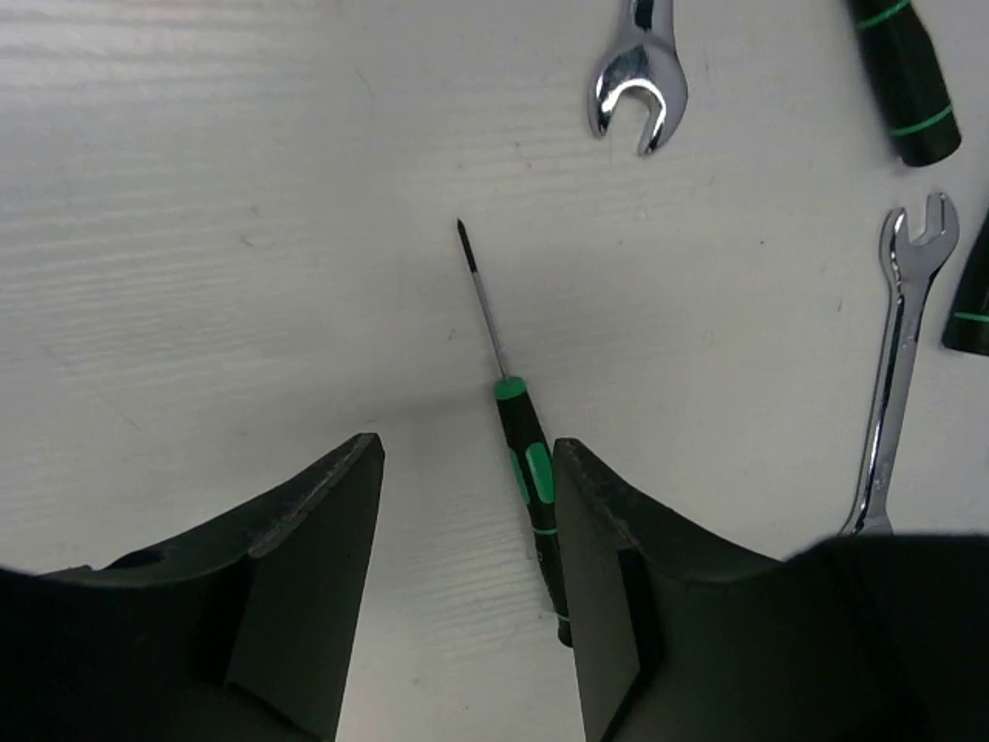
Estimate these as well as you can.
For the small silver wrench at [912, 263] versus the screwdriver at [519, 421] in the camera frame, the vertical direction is up.
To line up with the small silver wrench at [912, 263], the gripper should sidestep right.
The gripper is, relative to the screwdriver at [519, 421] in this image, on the left.
